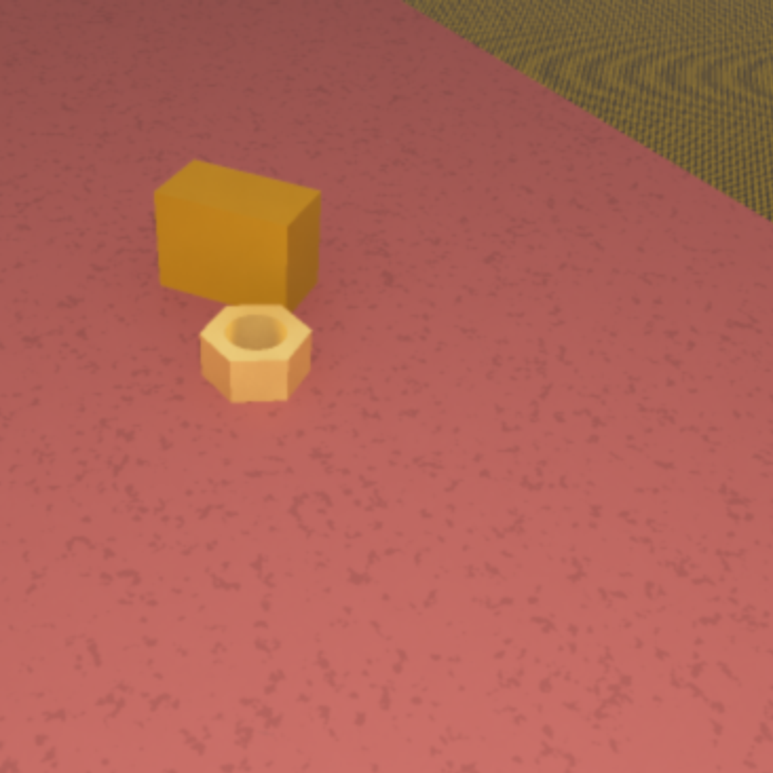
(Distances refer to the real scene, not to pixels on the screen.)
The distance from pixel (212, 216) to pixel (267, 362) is 2.6 in.
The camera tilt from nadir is 53°.
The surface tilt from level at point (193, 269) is 90°.
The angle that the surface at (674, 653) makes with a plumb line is 90°.
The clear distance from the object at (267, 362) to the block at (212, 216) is 0.6 in.
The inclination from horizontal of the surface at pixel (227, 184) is 0°.
